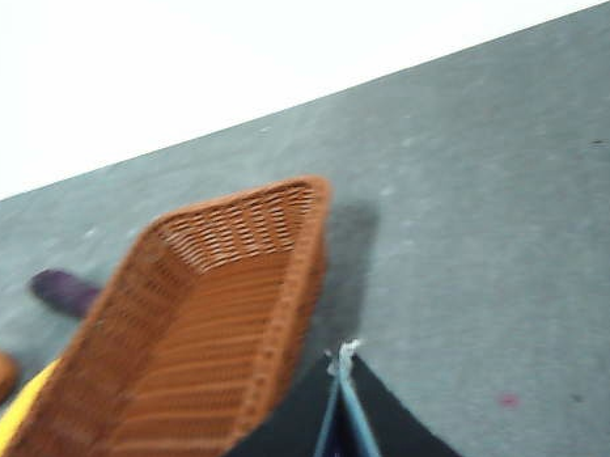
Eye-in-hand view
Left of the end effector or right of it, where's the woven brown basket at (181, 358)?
Left.

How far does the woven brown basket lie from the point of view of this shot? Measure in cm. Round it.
48 cm.

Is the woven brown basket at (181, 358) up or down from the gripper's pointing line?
Down.

